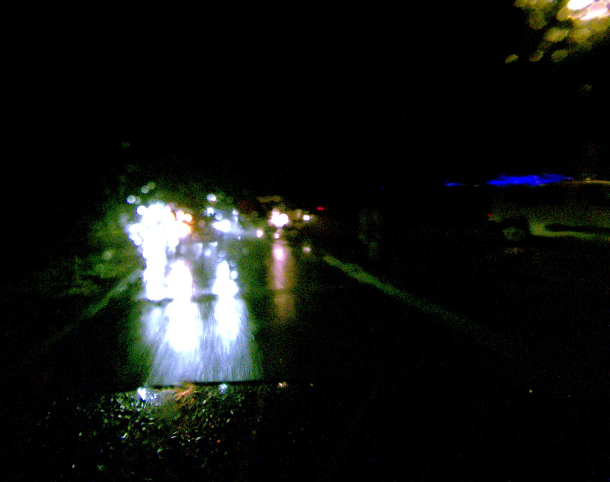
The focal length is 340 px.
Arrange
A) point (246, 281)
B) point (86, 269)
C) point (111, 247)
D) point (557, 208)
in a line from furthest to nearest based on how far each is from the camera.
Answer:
1. point (111, 247)
2. point (557, 208)
3. point (86, 269)
4. point (246, 281)

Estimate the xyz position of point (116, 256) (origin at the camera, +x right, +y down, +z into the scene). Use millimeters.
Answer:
(-6276, 531, 10596)

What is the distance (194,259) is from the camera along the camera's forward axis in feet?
36.5

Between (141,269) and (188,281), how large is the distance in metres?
2.18

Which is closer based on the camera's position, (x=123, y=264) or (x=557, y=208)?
(x=123, y=264)

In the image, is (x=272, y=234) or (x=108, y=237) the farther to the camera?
(x=108, y=237)

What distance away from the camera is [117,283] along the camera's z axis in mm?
6895

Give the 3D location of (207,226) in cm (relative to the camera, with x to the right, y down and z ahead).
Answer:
(-350, -50, 1158)

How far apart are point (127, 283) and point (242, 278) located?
2.48 m

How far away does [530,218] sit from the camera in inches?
429

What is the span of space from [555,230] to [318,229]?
10.5 metres

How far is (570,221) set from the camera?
10.2 meters

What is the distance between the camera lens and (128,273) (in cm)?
802

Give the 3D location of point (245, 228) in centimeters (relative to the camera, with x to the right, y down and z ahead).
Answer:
(-316, -61, 1679)

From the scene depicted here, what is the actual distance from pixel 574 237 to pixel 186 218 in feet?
37.6

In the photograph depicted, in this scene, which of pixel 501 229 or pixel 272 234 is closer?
pixel 501 229

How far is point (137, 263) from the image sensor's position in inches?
361

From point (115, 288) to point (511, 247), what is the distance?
11.0 metres

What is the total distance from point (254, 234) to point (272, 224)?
1.80 meters

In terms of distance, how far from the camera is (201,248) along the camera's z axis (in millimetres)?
11341

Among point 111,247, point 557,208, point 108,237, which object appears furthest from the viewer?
point 108,237

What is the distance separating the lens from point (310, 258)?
33.1 feet

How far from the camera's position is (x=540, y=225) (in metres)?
10.7
